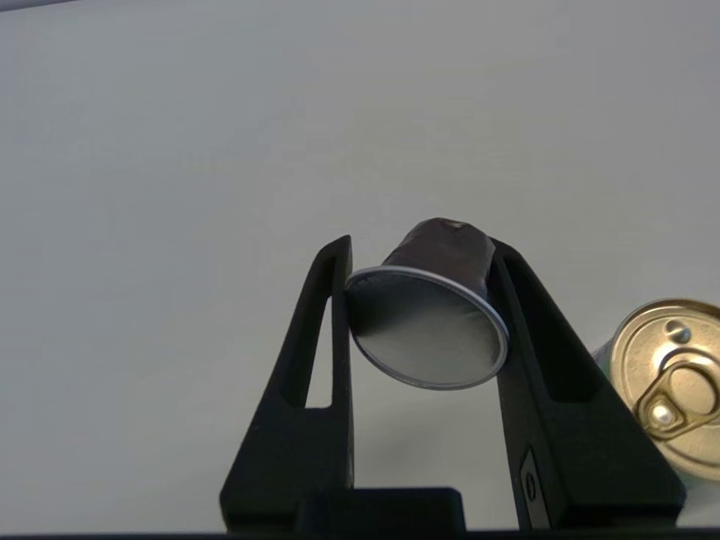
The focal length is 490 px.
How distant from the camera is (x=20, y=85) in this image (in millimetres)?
307

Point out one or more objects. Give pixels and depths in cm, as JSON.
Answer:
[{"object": "coffee capsule", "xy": [427, 319], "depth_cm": 10.1}]

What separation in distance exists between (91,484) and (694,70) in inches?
16.08

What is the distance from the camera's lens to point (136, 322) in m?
0.224

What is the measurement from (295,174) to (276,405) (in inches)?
8.10

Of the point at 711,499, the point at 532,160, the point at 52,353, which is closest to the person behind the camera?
the point at 711,499

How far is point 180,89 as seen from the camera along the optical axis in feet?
0.997

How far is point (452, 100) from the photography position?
0.296m

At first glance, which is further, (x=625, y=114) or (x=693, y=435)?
(x=625, y=114)

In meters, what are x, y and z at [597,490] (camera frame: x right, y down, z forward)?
(0.031, 0.029, 0.062)

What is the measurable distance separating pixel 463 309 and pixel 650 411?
11.3cm

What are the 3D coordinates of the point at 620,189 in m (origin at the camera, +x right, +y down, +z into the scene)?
(0.144, -0.044, 0.259)

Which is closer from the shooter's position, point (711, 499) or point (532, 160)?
point (711, 499)

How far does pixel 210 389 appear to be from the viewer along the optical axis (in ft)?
0.679

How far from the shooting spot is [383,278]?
0.325 ft

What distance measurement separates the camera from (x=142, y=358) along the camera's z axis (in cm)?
21.5

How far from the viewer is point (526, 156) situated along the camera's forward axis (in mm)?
272

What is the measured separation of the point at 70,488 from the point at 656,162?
326mm
